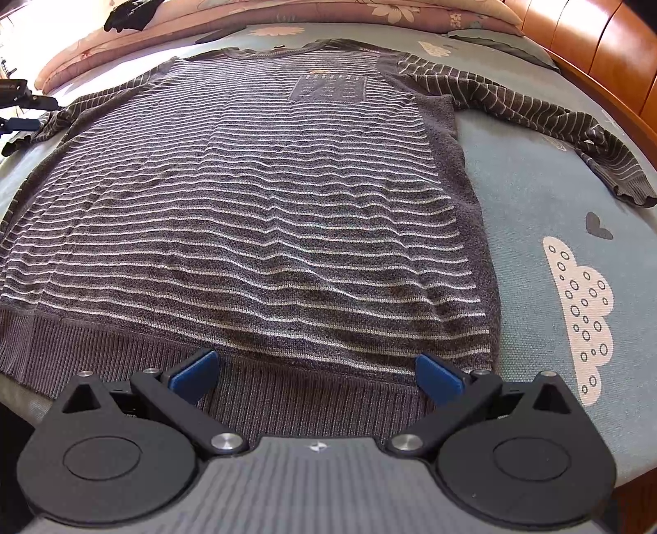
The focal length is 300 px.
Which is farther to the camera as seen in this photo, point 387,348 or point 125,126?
point 125,126

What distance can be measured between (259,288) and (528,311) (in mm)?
167

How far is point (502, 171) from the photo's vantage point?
234mm

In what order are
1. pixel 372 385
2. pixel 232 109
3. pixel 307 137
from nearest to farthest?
pixel 372 385 < pixel 307 137 < pixel 232 109

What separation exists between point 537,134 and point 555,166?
0.243 ft

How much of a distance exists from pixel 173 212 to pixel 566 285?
294 mm

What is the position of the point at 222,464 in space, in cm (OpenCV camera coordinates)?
(-1.8, 3.3, 4.7)

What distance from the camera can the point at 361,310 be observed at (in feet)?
0.520

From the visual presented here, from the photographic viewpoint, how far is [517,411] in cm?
5.8

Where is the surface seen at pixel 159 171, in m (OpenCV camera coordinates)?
(-0.145, -0.100, 0.238)

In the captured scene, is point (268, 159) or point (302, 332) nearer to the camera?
point (302, 332)

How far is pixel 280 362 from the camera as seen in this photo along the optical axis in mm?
148

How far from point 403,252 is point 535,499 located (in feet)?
0.508

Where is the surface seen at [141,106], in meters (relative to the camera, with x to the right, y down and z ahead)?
(-0.257, -0.255, 0.335)

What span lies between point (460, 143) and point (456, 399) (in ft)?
0.886

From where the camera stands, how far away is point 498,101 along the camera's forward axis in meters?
0.276

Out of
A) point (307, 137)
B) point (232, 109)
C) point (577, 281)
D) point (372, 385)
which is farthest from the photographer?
point (232, 109)

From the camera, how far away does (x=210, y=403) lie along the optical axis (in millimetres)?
136

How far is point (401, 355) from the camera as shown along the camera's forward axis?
147 millimetres

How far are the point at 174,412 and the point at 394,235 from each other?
0.516 feet

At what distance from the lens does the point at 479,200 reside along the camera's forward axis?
0.212 meters

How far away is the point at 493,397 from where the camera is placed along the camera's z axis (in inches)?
2.82

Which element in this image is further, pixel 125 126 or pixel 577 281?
pixel 125 126
